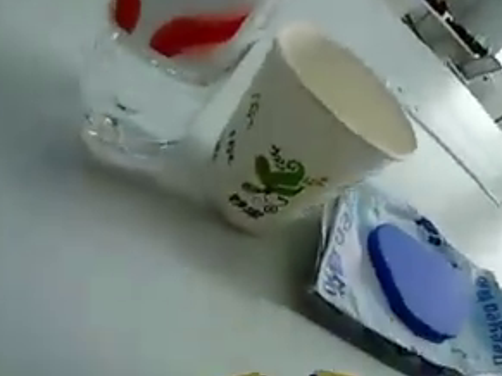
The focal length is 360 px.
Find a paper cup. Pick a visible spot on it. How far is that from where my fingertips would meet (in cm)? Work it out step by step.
Where the fingertips would meet: pixel (282, 354), depth ≈ 12.4 cm
Paper cup: pixel (316, 123), depth ≈ 11.8 cm
Forward = object depth - fingertip depth = 11.8 - 12.4 = -0.6 cm
Right of the fingertips ≈ 1.2 cm
Down from the fingertips ≈ -8.1 cm
Distance = √(forward² + right² + down²) = √((-0.6)² + 1.2² + (-8.1)²) = 8.2 cm
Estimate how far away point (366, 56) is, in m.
0.454
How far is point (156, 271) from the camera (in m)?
0.138
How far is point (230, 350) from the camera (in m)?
0.140
